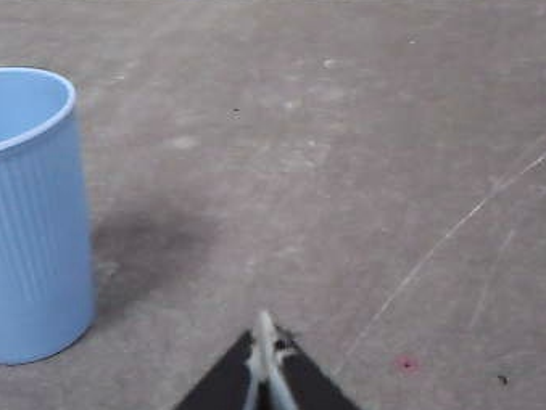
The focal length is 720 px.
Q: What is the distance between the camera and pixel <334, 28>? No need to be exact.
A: around 65 centimeters
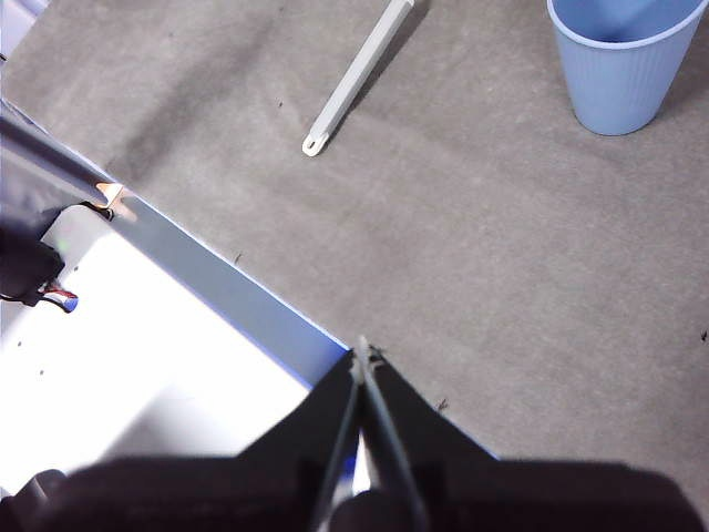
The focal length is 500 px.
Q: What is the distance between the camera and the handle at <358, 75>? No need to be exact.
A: around 45 centimeters
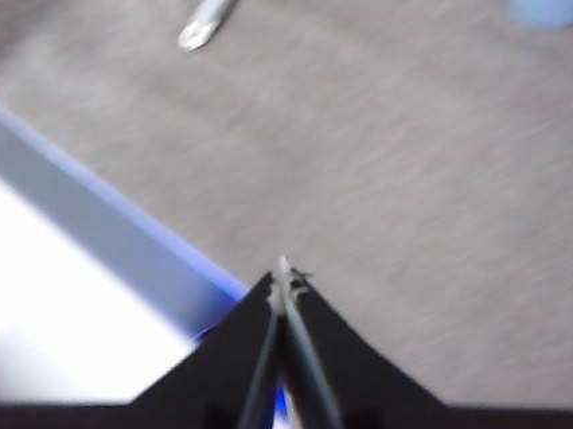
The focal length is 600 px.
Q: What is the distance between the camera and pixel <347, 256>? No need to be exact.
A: around 36 centimeters
